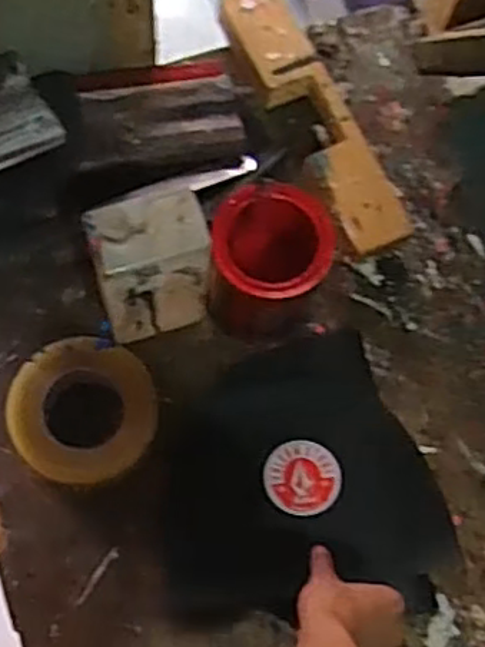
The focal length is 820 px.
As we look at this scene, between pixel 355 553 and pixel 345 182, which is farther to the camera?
pixel 345 182

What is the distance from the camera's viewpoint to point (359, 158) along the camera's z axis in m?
0.89

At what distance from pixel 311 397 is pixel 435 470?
14.6 centimetres

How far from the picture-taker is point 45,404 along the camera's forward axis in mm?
776

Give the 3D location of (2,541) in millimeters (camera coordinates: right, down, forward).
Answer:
(-234, 212, 774)

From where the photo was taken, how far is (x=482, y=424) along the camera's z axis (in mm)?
855

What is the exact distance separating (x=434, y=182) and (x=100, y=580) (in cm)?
56.0

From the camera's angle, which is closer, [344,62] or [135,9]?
[135,9]

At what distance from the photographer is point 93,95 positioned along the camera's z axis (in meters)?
0.90

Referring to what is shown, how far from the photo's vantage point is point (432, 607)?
79.3 cm

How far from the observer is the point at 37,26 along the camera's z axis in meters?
0.83

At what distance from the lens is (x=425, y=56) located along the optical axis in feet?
3.01

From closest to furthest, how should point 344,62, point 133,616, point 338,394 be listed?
point 133,616 < point 338,394 < point 344,62

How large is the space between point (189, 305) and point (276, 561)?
0.899 ft

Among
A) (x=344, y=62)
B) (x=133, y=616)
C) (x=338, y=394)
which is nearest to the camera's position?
(x=133, y=616)

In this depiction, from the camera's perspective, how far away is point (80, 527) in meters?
0.79

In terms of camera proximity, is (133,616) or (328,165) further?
(328,165)

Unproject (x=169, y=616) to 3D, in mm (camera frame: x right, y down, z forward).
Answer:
(-70, 282, 772)

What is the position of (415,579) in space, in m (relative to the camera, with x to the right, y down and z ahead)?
(0.170, 0.251, 0.801)

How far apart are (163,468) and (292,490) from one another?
0.13m

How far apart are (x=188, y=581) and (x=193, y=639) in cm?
5.4

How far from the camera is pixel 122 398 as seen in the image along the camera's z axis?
784 mm

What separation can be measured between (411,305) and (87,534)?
1.366 feet
